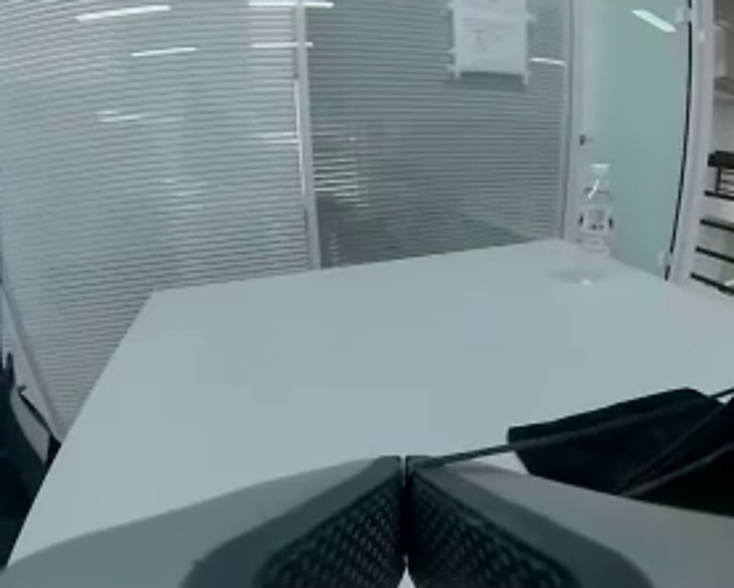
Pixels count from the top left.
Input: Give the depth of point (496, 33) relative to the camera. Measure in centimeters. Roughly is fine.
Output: About 122 centimeters.
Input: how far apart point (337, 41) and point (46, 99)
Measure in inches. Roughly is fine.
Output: Just about 36 inches.
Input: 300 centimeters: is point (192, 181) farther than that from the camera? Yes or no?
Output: No
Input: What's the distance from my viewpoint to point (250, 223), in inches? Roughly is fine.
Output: Approximately 49 inches.
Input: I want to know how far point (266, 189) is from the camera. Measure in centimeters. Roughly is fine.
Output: Somewhere near 123 centimeters.
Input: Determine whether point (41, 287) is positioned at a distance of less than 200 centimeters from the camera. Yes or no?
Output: Yes
